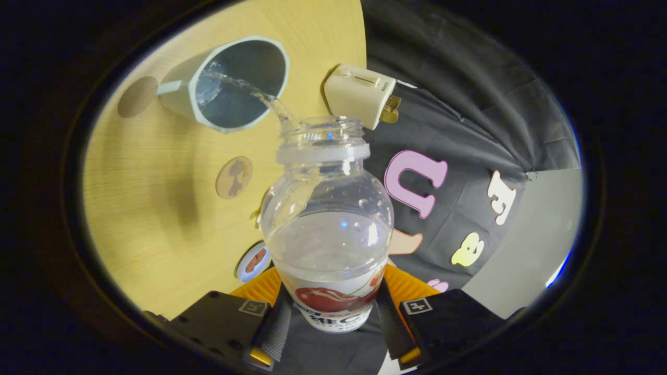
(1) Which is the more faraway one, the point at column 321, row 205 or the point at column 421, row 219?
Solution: the point at column 421, row 219
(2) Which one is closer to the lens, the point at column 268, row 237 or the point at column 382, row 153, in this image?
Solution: the point at column 268, row 237
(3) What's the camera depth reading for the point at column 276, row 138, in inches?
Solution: 13.1 in
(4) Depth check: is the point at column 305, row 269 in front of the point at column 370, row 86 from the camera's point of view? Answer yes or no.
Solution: yes
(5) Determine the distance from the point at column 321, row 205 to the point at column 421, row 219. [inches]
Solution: 32.6 in
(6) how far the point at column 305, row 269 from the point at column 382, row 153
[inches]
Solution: 31.2 in
